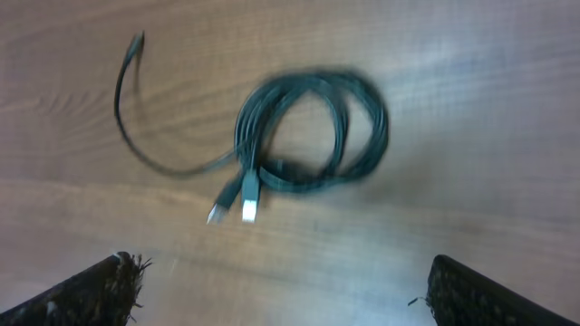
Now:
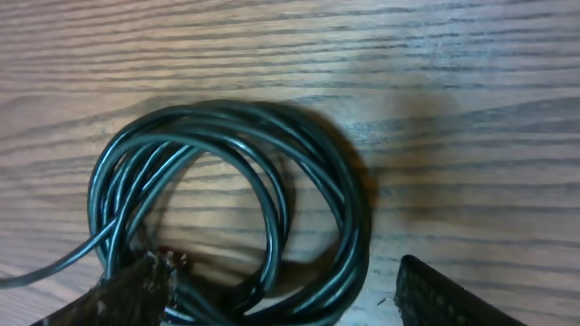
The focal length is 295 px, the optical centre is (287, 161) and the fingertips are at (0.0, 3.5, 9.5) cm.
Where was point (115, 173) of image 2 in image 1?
[253, 109]
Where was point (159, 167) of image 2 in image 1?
[276, 104]
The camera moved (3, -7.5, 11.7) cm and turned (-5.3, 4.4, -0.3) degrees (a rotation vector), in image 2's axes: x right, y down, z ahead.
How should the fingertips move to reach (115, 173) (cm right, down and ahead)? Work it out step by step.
In image 1: (253, 109)
Lens distortion: small
Corrected for the turn = (253, 109) rotated by (5.3, -4.4, 0.3) degrees = (229, 79)
Parallax in x = 229 - 115 = 114 px
Pixels from centre = 229 - 287 = -58 px
Depth = (focal length · move right - pixels from centre · move ahead) / parallax = (295 · 3 - (-58) · 11.7) / 114 = (885 - (-678.6)) / 114 = 1563.6 / 114 = 13.7 cm
Right of the camera = (x - centre x) · depth / focal length = (115 - 287) · 13.7 / 295 = -8.0 cm
Down from the camera = (y - centre y) · depth / focal length = (173 - 161) · 13.7 / 295 = 0.6 cm
From the fingertips = (right, down, depth) - fingertips = (-8.0, 0.6, 13.7) - (0.0, 3.5, 9.5) = (-8.0, -2.9, 4.2) cm
If I closed now, would that point be between the fingertips? no
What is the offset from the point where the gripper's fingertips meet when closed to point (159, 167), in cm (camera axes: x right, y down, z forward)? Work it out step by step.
In image 1: (276, 104)
Lens distortion: small
Corrected for the turn = (276, 104) rotated by (5.3, -4.4, 0.3) degrees = (253, 75)
Parallax in x = 253 - 159 = 94 px
Pixels from centre = 253 - 287 = -34 px
Depth = (focal length · move right - pixels from centre · move ahead) / parallax = (295 · 3 - (-34) · 11.7) / 94 = (885 - (-397.8)) / 94 = 1282.8 / 94 = 13.6 cm
Right of the camera = (x - centre x) · depth / focal length = (159 - 287) · 13.6 / 295 = -5.9 cm
Down from the camera = (y - centre y) · depth / focal length = (167 - 161) · 13.6 / 295 = 0.3 cm
From the fingertips = (right, down, depth) - fingertips = (-5.9, 0.3, 13.6) - (0.0, 3.5, 9.5) = (-5.9, -3.2, 4.1) cm
If I closed now, would that point be between the fingertips? no
